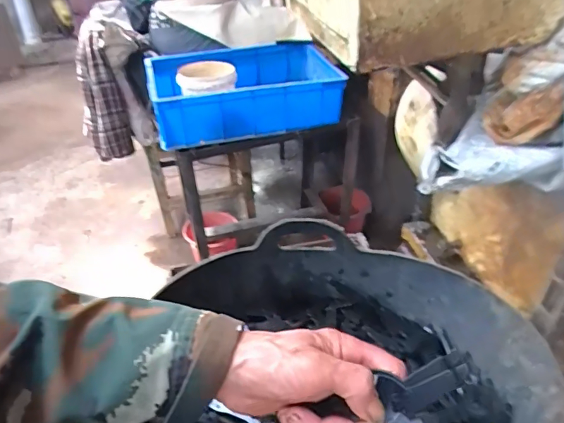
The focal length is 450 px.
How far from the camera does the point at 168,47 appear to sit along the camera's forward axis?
5.519ft

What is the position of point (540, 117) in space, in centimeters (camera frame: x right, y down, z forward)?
(24.1, -8.7, 44.8)

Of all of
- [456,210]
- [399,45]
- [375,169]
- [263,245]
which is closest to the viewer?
[399,45]

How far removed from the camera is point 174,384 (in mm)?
298

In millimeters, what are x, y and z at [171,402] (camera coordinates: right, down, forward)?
(-76, 131, 297)

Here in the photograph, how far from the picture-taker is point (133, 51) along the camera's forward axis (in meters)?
1.53

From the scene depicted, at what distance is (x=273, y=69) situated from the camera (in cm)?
148.3

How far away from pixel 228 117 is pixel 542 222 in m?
0.86

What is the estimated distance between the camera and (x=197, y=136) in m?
1.30

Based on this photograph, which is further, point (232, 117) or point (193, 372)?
point (232, 117)

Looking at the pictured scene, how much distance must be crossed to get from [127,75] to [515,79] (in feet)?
4.64

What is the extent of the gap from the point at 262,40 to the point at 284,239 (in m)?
1.17

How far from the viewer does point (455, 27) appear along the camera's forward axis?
424mm

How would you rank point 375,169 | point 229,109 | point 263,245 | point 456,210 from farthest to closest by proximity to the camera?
point 375,169 → point 229,109 → point 456,210 → point 263,245

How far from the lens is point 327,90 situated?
1222 mm

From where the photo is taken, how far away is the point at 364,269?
61.5 cm

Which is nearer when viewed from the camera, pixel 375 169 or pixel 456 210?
pixel 456 210

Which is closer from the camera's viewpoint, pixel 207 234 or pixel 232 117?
pixel 232 117

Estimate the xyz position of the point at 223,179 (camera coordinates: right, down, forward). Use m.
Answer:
(-0.322, -0.174, 2.431)

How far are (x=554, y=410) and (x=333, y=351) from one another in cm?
24.9

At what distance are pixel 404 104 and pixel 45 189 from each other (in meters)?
2.44

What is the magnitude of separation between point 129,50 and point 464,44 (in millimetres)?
1332

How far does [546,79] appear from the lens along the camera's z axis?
1.433ft
